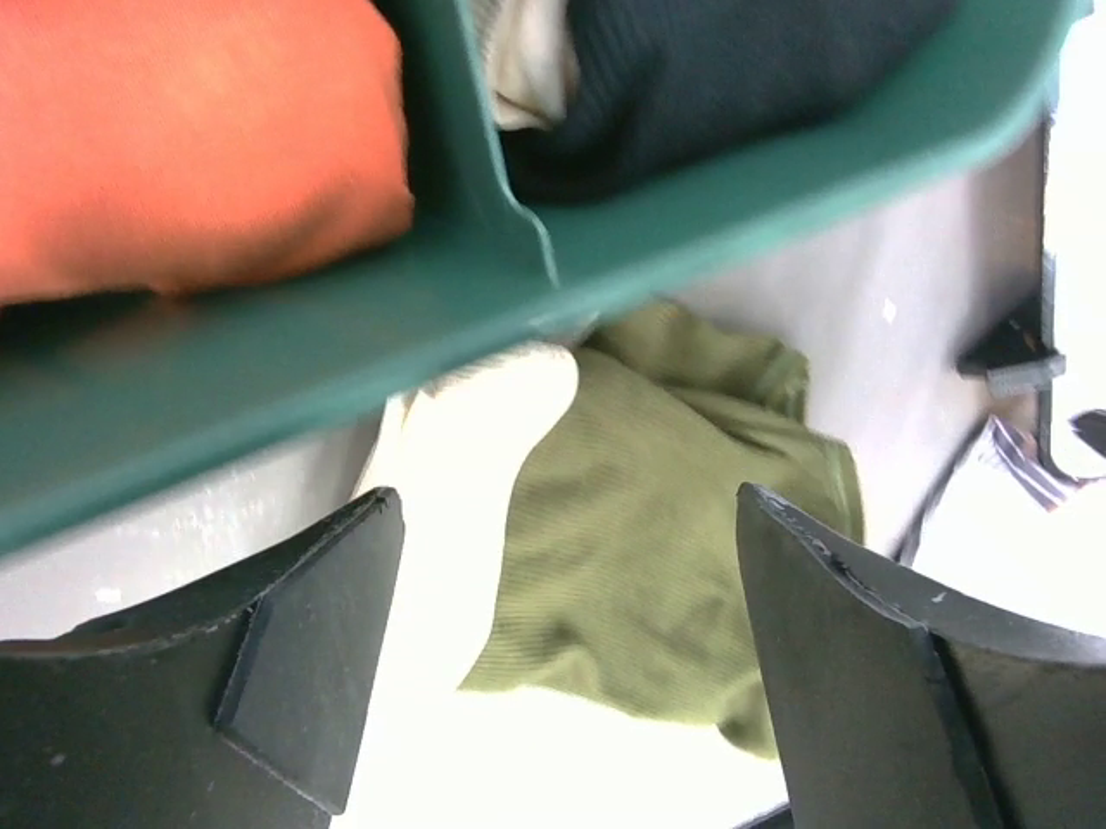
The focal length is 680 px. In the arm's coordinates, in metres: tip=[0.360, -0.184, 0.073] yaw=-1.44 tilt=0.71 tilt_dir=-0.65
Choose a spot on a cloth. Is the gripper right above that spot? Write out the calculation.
Cloth: pixel (619, 605)
Spot straight below the gripper: (500, 446)
Gap right in the picture: about 0.052 m
Gap up in the picture: about -0.083 m
Picture right, in the arm's axes = (cos(yaw), sin(yaw)) = (cos(-1.44), sin(-1.44)) = (0.130, -0.991)
Picture up, in the arm's axes = (-sin(yaw), cos(yaw)) = (0.991, 0.130)
Move = gap right * picture right + gap up * picture up = 0.052 * (0.130, -0.991) + (-0.083) * (0.991, 0.130) = (-0.075, -0.062) m
Target = tip + move = (0.360, -0.184) + (-0.075, -0.062) = (0.285, -0.246) m
Distance to move = sqrt((-0.075)^2 + (-0.062)^2) = 0.097 m
Lined up (within 0.02 m)? 0.097 >= 0.02, so no
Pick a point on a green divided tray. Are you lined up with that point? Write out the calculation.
Green divided tray: pixel (128, 392)
Spot straight below the gripper: (500, 446)
Gap right in the picture: about -0.074 m
Gap up in the picture: about 0.044 m
Picture right, in the arm's axes = (cos(yaw), sin(yaw)) = (cos(-1.44), sin(-1.44)) = (0.130, -0.991)
Picture up, in the arm's axes = (-sin(yaw), cos(yaw)) = (0.991, 0.130)
Move = gap right * picture right + gap up * picture up = -0.074 * (0.130, -0.991) + 0.044 * (0.991, 0.130) = (0.034, 0.079) m
Target = tip + move = (0.360, -0.184) + (0.034, 0.079) = (0.394, -0.105) m
Distance to move = sqrt(0.034^2 + 0.079^2) = 0.086 m
Lined up (within 0.02 m)? 0.086 >= 0.02, so no
